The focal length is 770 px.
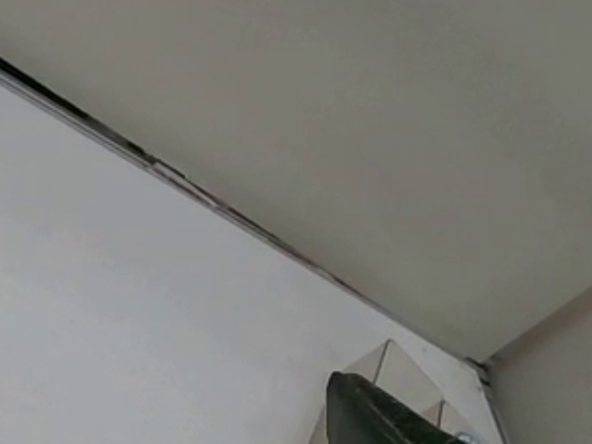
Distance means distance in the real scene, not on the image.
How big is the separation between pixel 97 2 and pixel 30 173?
0.160 metres

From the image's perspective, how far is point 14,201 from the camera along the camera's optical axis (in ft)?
1.796

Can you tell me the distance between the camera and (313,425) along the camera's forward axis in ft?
2.139

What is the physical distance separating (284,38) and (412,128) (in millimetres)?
167

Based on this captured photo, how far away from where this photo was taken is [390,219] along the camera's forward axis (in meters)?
0.857

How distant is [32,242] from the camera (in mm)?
534

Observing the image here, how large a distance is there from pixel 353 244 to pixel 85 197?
1.154ft

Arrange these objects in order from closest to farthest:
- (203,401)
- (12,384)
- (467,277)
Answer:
(12,384) → (203,401) → (467,277)

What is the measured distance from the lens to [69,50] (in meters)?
0.662

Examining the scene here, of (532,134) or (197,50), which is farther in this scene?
(532,134)

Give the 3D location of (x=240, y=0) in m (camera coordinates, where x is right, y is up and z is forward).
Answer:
(-0.048, 0.183, 0.664)

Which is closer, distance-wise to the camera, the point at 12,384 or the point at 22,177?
the point at 12,384

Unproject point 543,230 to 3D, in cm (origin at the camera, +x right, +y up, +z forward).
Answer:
(27.3, -1.3, 90.9)

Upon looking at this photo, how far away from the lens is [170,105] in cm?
71.7

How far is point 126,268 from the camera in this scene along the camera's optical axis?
23.50 inches

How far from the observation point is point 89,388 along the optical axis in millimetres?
486

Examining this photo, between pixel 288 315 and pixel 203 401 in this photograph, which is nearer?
pixel 203 401

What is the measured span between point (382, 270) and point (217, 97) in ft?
1.011

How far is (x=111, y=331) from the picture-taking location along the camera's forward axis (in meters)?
0.539

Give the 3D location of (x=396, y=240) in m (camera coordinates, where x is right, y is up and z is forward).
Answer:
(0.109, -0.022, 0.882)

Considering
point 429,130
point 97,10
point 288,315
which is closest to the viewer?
point 97,10

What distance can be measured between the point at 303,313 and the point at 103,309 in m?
0.262

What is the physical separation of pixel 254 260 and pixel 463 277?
11.81 inches
